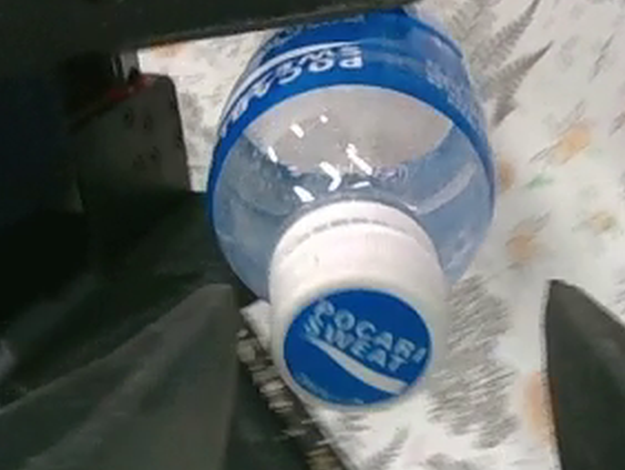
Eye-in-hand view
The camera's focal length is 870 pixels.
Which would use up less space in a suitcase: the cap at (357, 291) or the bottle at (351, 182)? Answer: the cap
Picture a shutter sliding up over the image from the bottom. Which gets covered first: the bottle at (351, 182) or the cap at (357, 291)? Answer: the cap
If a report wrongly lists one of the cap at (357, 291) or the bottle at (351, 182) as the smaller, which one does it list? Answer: the bottle
